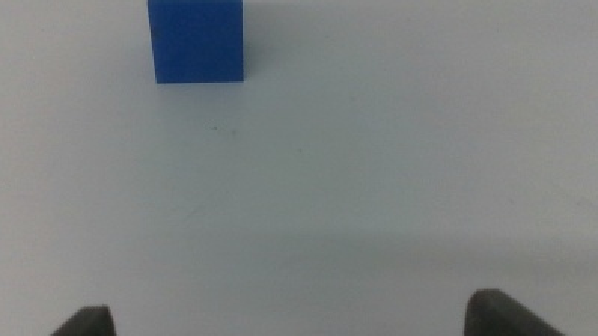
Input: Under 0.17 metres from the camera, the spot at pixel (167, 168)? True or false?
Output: False.
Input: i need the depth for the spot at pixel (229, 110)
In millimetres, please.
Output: Maybe 373 millimetres.
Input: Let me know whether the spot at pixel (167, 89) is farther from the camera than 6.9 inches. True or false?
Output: True.
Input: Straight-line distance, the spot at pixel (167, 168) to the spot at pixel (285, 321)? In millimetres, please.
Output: 109 millimetres or so.
